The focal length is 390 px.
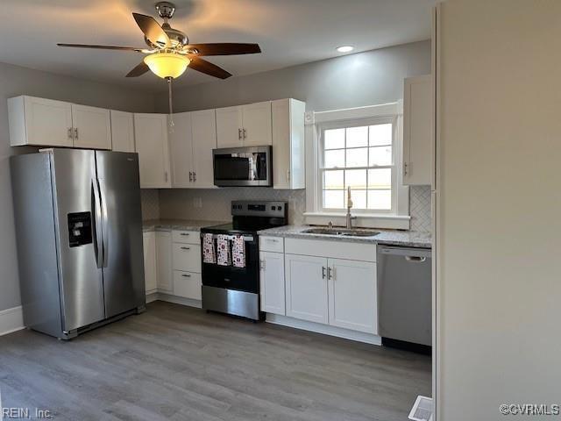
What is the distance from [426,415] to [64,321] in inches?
118

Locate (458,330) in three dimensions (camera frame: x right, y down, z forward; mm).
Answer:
(812, 545, 1789)

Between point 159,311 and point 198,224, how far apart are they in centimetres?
105

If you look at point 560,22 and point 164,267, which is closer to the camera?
point 560,22

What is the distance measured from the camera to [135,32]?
3020 mm

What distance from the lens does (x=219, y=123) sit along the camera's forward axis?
4305mm

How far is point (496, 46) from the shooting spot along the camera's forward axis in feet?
5.34

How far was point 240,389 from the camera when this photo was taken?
263 centimetres

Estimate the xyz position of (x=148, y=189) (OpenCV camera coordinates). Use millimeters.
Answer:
(-1735, -282, 5168)

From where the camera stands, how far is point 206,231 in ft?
13.3

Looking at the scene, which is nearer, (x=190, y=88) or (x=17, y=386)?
(x=17, y=386)

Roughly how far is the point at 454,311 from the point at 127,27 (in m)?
2.89

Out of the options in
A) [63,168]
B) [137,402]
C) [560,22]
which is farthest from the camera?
[63,168]

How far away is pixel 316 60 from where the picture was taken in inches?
153

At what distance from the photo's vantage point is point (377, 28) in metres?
3.08

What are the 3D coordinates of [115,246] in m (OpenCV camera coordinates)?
(-1.63, 0.36, 3.87)

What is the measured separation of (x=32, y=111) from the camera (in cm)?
364

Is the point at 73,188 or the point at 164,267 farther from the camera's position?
the point at 164,267

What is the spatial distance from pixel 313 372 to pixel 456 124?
1.99 m

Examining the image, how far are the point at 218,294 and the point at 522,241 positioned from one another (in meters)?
2.96

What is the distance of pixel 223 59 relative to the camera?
148 inches

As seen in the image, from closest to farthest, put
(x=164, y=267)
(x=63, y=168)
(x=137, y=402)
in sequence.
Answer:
(x=137, y=402) < (x=63, y=168) < (x=164, y=267)

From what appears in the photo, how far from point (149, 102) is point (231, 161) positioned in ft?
6.02
